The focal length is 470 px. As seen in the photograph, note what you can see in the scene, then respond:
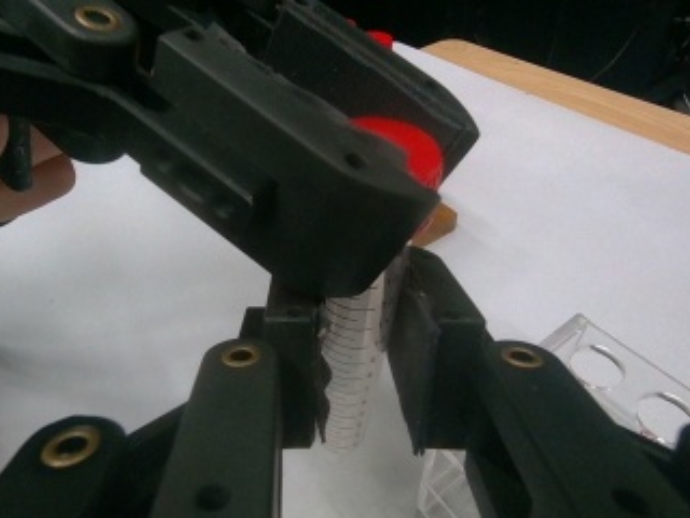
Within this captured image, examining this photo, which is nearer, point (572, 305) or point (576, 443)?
point (576, 443)

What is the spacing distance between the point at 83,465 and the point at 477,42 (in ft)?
5.73

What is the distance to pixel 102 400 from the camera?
0.25m

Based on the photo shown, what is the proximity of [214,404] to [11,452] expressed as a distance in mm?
234

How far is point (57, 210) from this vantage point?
377 millimetres

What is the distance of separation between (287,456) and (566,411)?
0.581 feet

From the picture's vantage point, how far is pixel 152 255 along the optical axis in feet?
1.08

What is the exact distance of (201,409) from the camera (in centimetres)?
6.8

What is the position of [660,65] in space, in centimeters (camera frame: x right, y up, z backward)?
(93.7, 57.6, -146.7)

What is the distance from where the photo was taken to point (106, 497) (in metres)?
0.06

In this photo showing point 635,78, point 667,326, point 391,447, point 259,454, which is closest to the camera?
point 259,454

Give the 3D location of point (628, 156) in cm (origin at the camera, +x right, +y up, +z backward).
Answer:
(22.0, 8.0, -38.1)

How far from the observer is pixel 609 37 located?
1.36m

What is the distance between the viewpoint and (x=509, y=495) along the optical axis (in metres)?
0.08

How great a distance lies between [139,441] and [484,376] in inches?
2.33

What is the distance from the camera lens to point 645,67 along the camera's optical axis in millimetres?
1394

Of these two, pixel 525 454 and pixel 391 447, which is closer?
pixel 525 454
